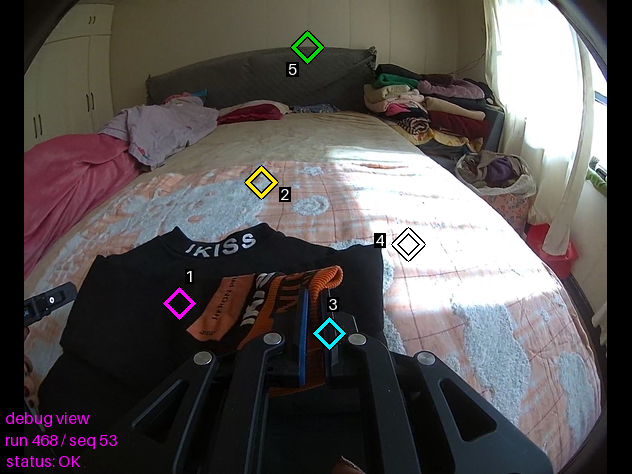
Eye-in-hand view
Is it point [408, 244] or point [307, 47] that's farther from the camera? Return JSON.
{"answer": "point [307, 47]"}

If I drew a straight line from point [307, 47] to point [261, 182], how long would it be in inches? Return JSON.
{"answer_in": 72}

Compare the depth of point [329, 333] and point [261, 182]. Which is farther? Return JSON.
{"answer": "point [261, 182]"}

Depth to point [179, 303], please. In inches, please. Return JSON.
{"answer_in": 7}

